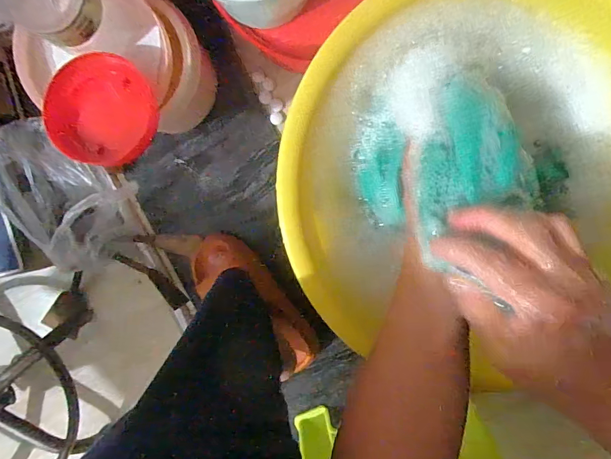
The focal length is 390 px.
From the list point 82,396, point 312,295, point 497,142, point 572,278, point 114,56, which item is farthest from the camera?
point 82,396

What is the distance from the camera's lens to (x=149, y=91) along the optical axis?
0.436 meters

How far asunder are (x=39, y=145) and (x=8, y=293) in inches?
12.28

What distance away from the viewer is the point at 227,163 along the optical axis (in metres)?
0.646

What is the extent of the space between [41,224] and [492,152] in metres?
0.544

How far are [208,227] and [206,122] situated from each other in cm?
17.2

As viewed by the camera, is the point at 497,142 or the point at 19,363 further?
the point at 19,363

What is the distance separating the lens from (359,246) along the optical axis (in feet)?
1.203

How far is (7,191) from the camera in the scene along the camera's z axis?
20.44 inches

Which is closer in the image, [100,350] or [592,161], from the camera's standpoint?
[592,161]

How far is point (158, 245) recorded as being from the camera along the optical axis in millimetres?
653

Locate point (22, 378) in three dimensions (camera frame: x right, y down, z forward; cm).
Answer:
(-47.8, 25.2, 66.1)

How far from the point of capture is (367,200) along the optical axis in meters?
0.371

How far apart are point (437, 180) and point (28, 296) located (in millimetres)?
717

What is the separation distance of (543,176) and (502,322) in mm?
216

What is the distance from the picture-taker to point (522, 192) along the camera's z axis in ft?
0.886

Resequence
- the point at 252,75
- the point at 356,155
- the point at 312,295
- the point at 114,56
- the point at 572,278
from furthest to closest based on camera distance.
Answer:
1. the point at 252,75
2. the point at 114,56
3. the point at 356,155
4. the point at 312,295
5. the point at 572,278

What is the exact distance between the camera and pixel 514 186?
10.61 inches

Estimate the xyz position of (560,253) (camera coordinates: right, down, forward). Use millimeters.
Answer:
(148, 14, 227)

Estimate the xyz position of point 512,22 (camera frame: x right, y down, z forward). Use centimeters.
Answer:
(17.1, -17.1, 32.2)

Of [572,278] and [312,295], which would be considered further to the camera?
[312,295]

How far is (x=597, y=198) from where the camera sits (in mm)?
365

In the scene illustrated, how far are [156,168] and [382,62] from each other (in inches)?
16.62
